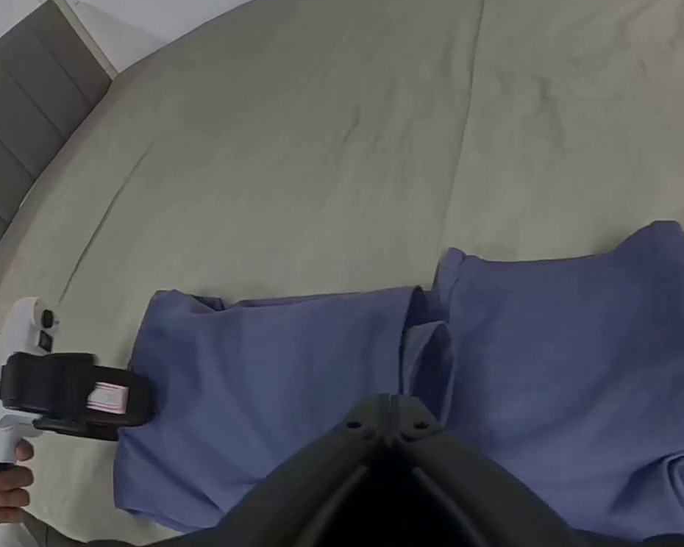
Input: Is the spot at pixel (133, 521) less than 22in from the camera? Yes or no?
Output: yes
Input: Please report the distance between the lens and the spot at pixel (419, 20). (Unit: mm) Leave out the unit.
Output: 495
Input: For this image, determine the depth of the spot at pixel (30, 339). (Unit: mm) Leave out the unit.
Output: 263
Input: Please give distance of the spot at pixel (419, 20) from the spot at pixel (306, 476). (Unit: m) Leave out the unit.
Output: 0.580
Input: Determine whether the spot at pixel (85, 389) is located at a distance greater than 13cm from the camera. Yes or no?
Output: yes
